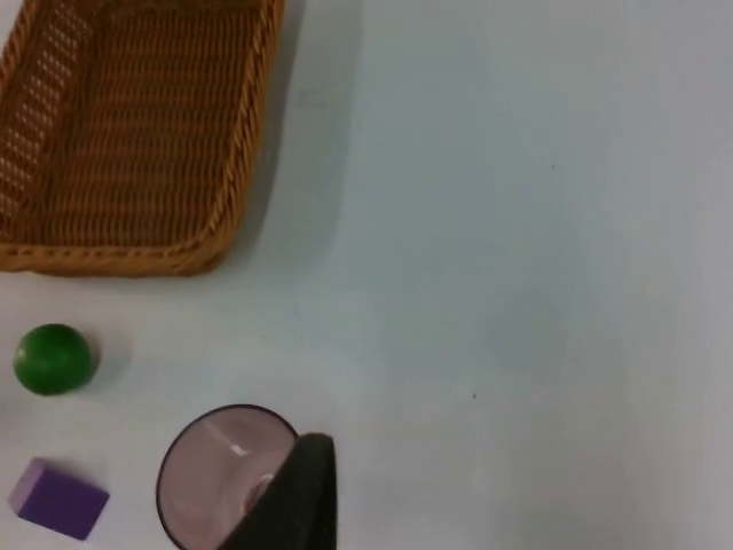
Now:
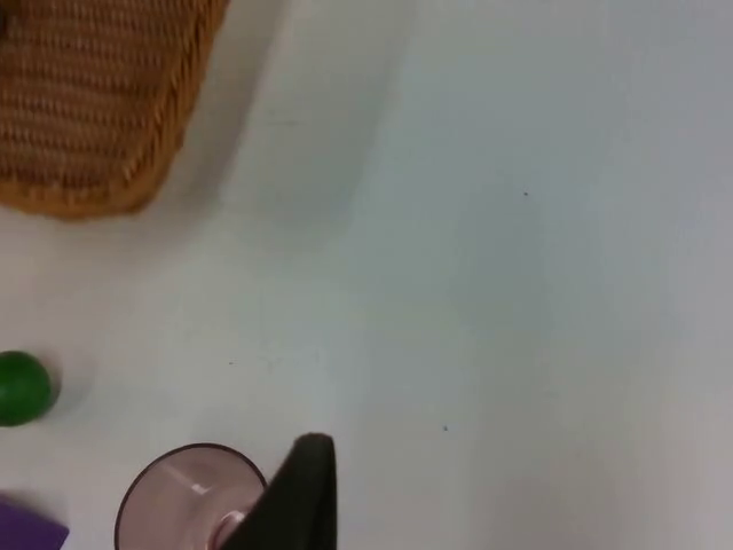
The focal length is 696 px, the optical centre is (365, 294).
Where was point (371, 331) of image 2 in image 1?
[399, 301]
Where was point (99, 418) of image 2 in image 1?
[136, 388]
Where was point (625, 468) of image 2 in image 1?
[653, 428]
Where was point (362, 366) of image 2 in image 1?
[390, 334]
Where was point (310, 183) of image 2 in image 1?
[336, 159]
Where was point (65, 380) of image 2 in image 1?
[104, 353]
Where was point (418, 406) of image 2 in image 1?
[446, 372]
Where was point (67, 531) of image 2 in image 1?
[107, 495]
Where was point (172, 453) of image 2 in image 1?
[210, 413]
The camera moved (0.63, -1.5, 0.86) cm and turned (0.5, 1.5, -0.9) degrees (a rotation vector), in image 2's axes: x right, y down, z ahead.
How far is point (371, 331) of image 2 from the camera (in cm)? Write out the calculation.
In image 1: (399, 301)
Lens distortion: small
Without the rotation = (399, 301) rotated by (-0.5, -1.5, 0.9) degrees = (381, 307)
Disparity in y = 307 − 331 = -24 px
Pixels from centre = 307 − 294 = 13 px
Depth = (focal length × move down − pixels from centre × move ahead) / disparity = (696 × (-1.5) − 13 × 0.86) / (-24) = (-1044 − 11.18) / (-24) = -1055.18 / (-24) = 44.0 cm
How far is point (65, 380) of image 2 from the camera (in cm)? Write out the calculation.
In image 1: (104, 353)
Lens distortion: small
Without the rotation = (104, 353) rotated by (-0.5, -1.5, 0.9) degrees = (82, 355)
Disparity in y = 355 − 380 = -25 px
Pixels from centre = 355 − 294 = 61 px
Depth = (focal length × move down − pixels from centre × move ahead) / disparity = (696 × (-1.5) − 61 × 0.86) / (-25) = (-1044 − 52.46) / (-25) = -1096.46 / (-25) = 43.9 cm
